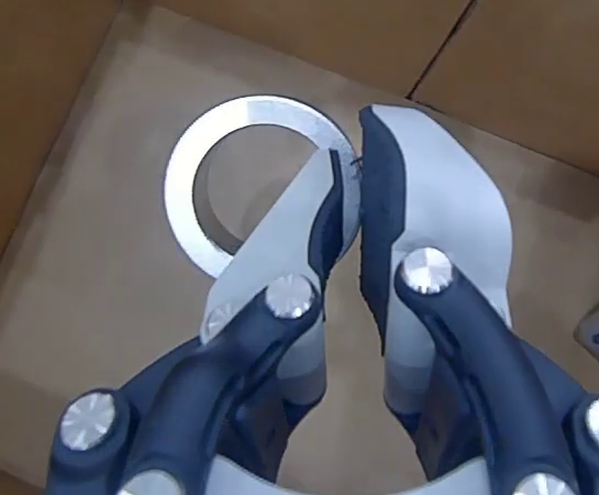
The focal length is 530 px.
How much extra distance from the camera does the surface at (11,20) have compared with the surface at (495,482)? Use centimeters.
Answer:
11.2
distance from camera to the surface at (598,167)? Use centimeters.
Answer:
21.4
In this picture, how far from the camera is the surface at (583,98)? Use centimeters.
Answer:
14.7
